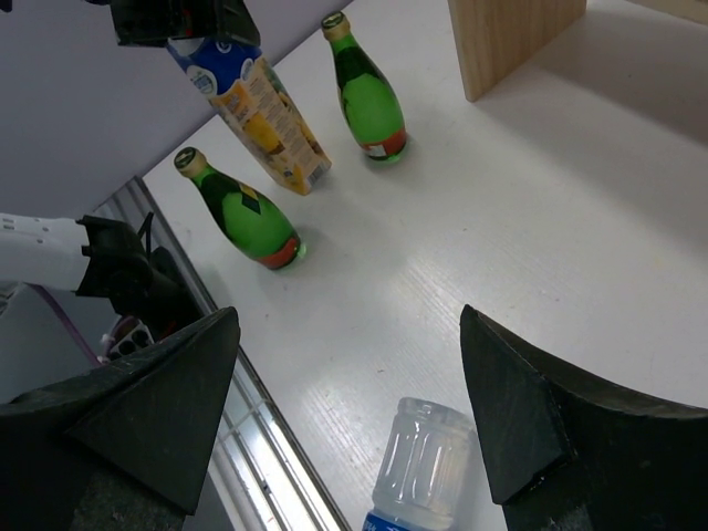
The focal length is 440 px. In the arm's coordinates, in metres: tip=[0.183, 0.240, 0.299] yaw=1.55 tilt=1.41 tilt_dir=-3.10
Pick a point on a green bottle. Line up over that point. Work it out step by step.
Green bottle: pixel (251, 221)
Where the gripper would land: (474, 439)
Error right in the image ≈ -0.198 m
Error up in the image ≈ 0.216 m
Image right, in the arm's axes = (cos(yaw), sin(yaw)) = (cos(1.55), sin(1.55)) = (0.021, 1.000)
Image up, in the arm's axes = (-sin(yaw), cos(yaw)) = (-1.000, 0.021)
Move = error right * image right + error up * image up = -0.198 * (0.021, 1.000) + 0.216 * (-1.000, 0.021) = (-0.220, -0.193) m
Goal = tip + move = (0.183, 0.240) + (-0.220, -0.193) = (-0.037, 0.047) m
Distance to move = sqrt((-0.220)^2 + (-0.193)^2) = 0.293 m
Lined up before moving (within 0.02 m)? 0.293 >= 0.02, so no
